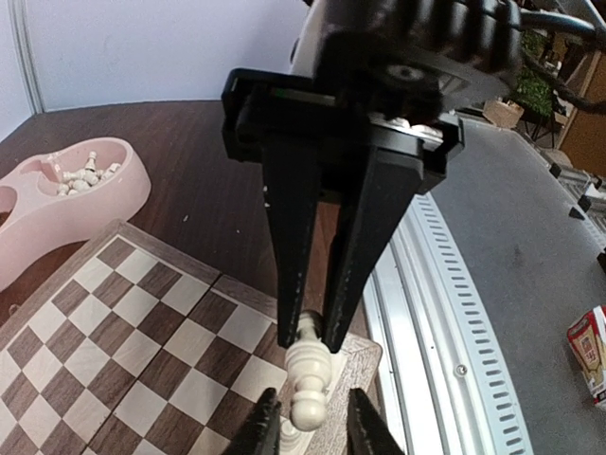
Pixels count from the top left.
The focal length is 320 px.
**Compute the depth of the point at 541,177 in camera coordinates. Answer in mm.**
529 millimetres.

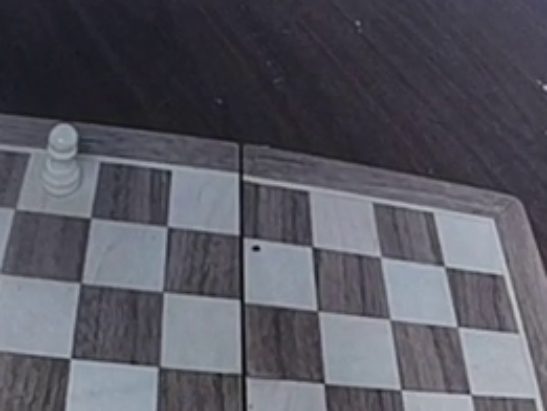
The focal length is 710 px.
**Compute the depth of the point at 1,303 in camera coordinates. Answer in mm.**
231 millimetres.

